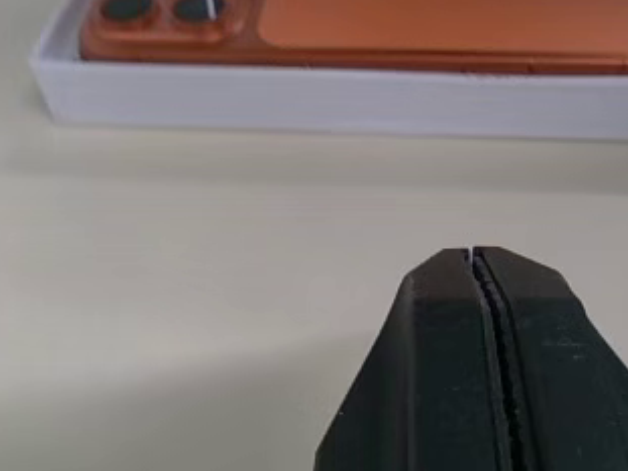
distance from camera to the shallow white box located at <374, 98>, in millimetres?
196 millimeters.
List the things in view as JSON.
["black gripper fingers", "white tray", "orange phone-like object", "pale tabletop"]
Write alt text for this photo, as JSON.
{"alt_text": "Black gripper fingers above a pale surface, with an orange phone-like object in a white tray at the top"}
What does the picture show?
A closed black gripper points over a pale surface towards a white tray holding an orange object that looks like a phone with round camera lenses.
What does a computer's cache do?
Keeps often-used data quick to reach
